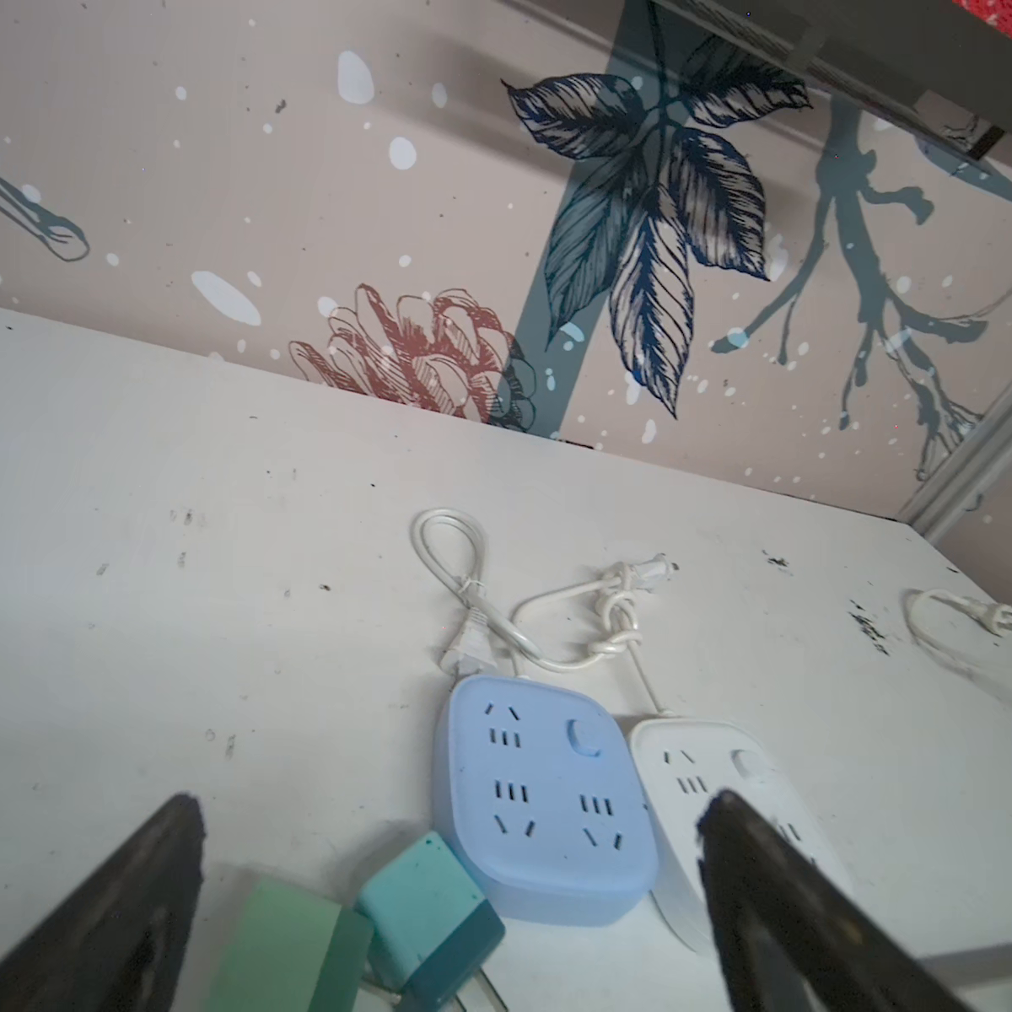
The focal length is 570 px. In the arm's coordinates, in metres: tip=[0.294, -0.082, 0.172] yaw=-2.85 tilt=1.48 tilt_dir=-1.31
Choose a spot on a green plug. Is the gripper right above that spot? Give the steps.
Green plug: pixel (287, 947)
Spot straight below the gripper: below the image
Offset right in the image ~ -0.010 m
Offset up in the image ~ 0.033 m
Image right, in the arm's axes = (cos(yaw), sin(yaw)) = (cos(-2.85), sin(-2.85)) = (-0.958, -0.287)
Image up, in the arm's axes = (-sin(yaw), cos(yaw)) = (0.287, -0.958)
Move = offset right * image right + offset up * image up = -0.010 * (-0.958, -0.287) + 0.033 * (0.287, -0.958) = (0.019, -0.029) m
Goal = tip + move = (0.294, -0.082) + (0.019, -0.029) = (0.313, -0.111) m
Distance to move = sqrt(0.019**2 + (-0.029)**2) = 0.035 m
Lined up (within 0.02 m)? 0.035 >= 0.02, so no
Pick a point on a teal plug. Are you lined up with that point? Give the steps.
Teal plug: pixel (433, 912)
Spot straight below the gripper: below the image
Offset right in the image ~ 0.041 m
Offset up in the image ~ 0.048 m
Image right, in the arm's axes = (cos(yaw), sin(yaw)) = (cos(-2.85), sin(-2.85)) = (-0.958, -0.287)
Image up, in the arm's axes = (-sin(yaw), cos(yaw)) = (0.287, -0.958)
Move = offset right * image right + offset up * image up = 0.041 * (-0.958, -0.287) + 0.048 * (0.287, -0.958) = (-0.026, -0.058) m
Goal = tip + move = (0.294, -0.082) + (-0.026, -0.058) = (0.268, -0.140) m
Distance to move = sqrt((-0.026)**2 + (-0.058)**2) = 0.064 m
Lined up (within 0.02 m)? 0.064 >= 0.02, so no
